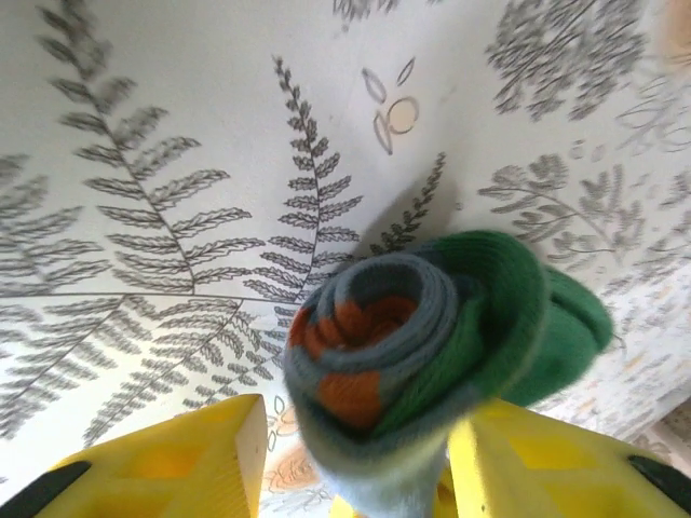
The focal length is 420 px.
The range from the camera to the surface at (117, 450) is 67 mm.
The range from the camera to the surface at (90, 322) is 82 mm.
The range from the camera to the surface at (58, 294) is 76 mm.
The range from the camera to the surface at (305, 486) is 179 mm.
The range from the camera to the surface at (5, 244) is 67 mm.
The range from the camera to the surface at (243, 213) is 82 mm.
